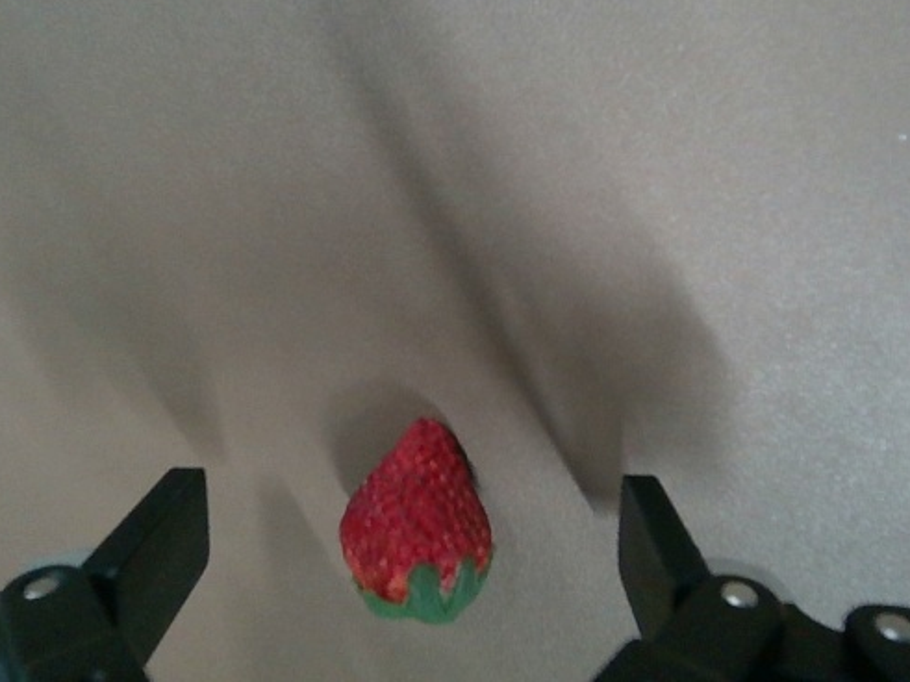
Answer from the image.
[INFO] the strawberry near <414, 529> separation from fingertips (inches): 0.7
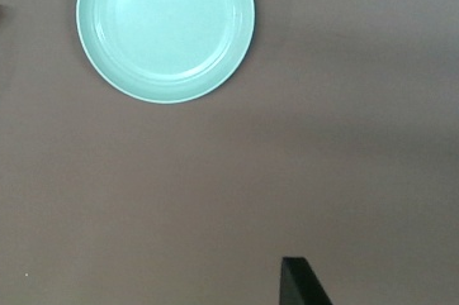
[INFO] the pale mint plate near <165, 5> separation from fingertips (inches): 17.1
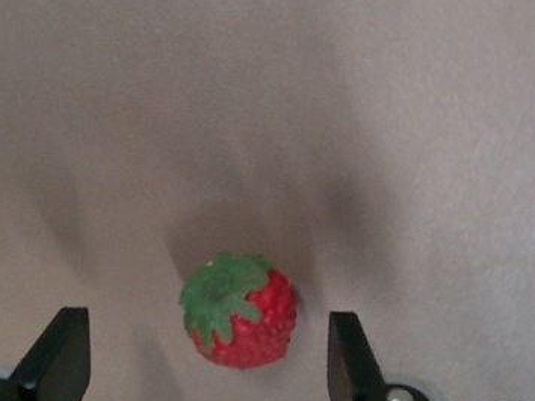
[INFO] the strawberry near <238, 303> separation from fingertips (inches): 0.9
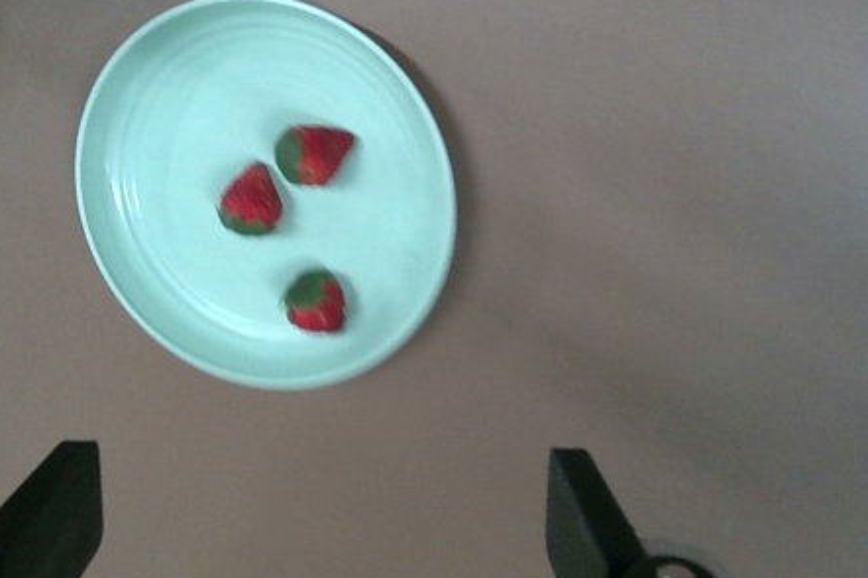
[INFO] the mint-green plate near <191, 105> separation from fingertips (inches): 10.5
